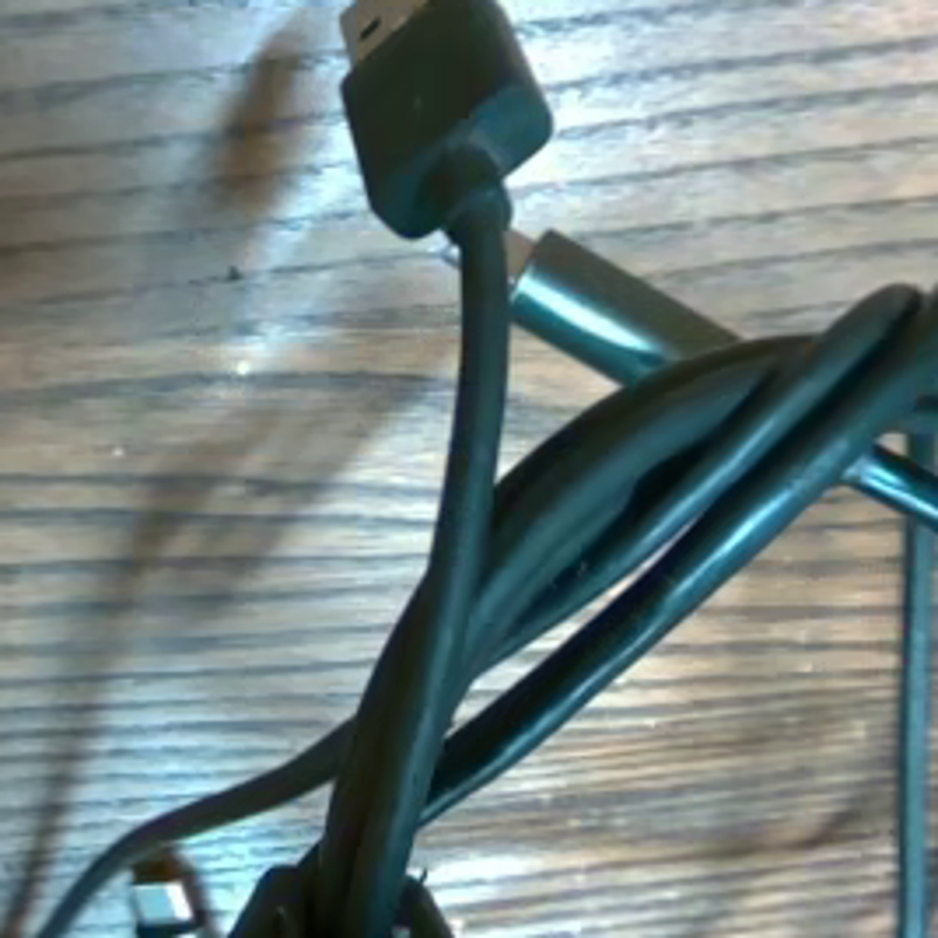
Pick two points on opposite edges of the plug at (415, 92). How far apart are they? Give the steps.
Physical size ≈ 1.4 cm
Edge pixels: (351, 122), (516, 45)
Size in the image = √((516 - 351)² + (122 - 45)²) = 182 px
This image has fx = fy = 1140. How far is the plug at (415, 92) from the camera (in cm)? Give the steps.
Depth = focal length × physical size / size in the image = 1140 × 1.4 / 182 = 8.8 cm
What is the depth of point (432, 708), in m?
0.080
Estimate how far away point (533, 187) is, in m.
0.149
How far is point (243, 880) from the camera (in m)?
0.171
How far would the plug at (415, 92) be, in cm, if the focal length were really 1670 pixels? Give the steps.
Depth = focal length × physical size / size in the image = 1670 × 1.4 / 182 = 12.8 cm
